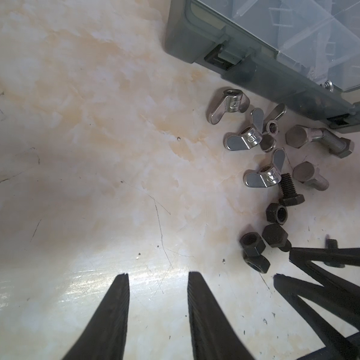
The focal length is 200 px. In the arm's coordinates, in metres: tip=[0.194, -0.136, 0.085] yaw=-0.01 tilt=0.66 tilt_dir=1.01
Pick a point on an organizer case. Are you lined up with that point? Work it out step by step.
Organizer case: pixel (271, 81)
Spot straight below the gripper: (120, 248)
Gap right in the image ≈ 0.138 m
Gap up in the image ≈ 0.141 m
Image right, in the arm's axes = (cos(yaw), sin(yaw)) = (cos(-0.01), sin(-0.01)) = (1.000, -0.010)
Image up, in the arm's axes = (-sin(yaw), cos(yaw)) = (0.010, 1.000)
Move = gap right * image right + gap up * image up = 0.138 * (1.000, -0.010) + 0.141 * (0.010, 1.000) = (0.139, 0.140) m
New position = tip + move = (0.194, -0.136) + (0.139, 0.140) = (0.333, 0.004) m
Length of the move = sqrt(0.139^2 + 0.140^2) = 0.197 m
Lined up (within 0.02 m)? 0.197 >= 0.02, so no
